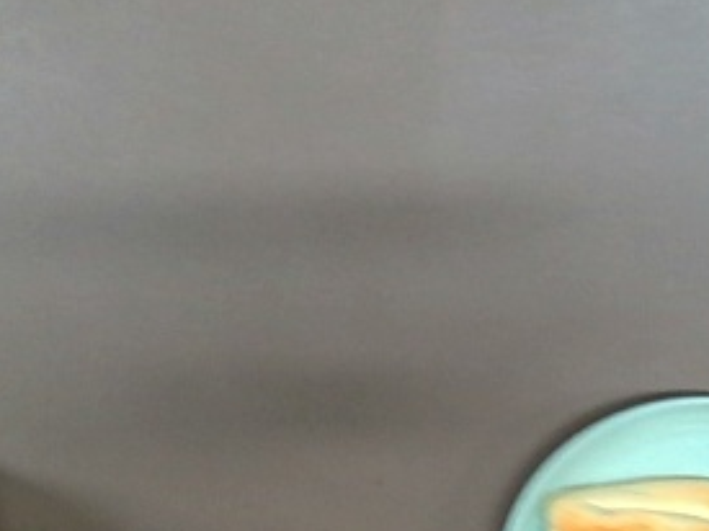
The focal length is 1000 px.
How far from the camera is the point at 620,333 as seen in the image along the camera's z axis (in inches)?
18.70

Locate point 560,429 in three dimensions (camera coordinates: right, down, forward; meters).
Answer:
(0.103, 0.081, 0.487)

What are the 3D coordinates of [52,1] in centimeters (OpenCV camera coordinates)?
(-15.2, -13.4, 51.5)

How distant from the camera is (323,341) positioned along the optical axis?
1.670ft

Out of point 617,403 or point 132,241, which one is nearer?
point 617,403

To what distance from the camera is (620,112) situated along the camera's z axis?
462 millimetres

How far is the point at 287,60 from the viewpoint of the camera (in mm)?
493

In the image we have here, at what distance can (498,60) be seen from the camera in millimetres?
471

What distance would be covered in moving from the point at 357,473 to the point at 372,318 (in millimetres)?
82

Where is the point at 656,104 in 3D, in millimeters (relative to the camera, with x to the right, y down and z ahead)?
(141, -75, 457)

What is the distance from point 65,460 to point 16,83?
0.20 m

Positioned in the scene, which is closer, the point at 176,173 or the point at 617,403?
the point at 617,403

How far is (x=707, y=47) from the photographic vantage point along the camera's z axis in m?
0.45

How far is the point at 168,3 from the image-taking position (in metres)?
0.50

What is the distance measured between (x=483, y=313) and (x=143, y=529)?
0.22 meters

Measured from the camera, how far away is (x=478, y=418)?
1.628 ft

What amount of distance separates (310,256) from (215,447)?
116mm

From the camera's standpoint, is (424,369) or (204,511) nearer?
(424,369)

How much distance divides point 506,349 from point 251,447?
0.476 ft

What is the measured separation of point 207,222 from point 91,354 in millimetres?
98

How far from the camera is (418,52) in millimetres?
478
